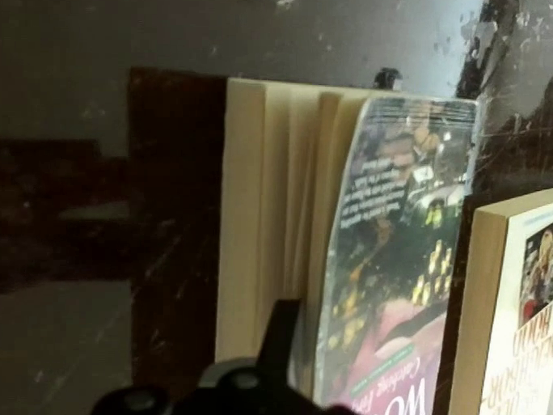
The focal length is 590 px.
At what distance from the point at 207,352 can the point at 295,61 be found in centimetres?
9.8

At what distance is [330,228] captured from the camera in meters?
0.154

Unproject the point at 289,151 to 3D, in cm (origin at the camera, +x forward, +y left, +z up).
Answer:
(16.3, -0.4, 1.5)

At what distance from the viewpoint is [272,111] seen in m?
0.163

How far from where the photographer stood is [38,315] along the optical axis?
157 mm

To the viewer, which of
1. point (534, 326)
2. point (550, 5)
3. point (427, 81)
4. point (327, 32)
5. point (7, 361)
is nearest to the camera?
point (7, 361)

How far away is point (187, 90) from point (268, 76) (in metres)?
0.028

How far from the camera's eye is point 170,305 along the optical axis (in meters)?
0.181

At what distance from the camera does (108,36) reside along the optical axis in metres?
0.154

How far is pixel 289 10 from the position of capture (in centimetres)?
18.7

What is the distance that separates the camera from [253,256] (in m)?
0.167

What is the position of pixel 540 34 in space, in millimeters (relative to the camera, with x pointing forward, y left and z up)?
(293, -134, 88)

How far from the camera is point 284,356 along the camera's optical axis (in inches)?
4.95

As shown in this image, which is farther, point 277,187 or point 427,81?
point 427,81

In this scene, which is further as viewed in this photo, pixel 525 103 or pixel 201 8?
pixel 525 103

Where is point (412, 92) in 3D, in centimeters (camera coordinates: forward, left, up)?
(23.5, -5.4, 4.6)

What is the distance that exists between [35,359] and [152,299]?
0.110 ft

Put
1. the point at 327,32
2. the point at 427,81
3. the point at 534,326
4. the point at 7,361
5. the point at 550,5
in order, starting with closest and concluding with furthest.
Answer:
the point at 7,361 → the point at 327,32 → the point at 427,81 → the point at 550,5 → the point at 534,326

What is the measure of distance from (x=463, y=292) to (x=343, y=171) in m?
0.175

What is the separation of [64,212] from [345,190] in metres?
0.070

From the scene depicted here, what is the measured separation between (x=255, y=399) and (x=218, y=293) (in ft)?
0.247

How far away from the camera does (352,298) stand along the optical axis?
6.53 inches

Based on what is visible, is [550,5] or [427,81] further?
[550,5]
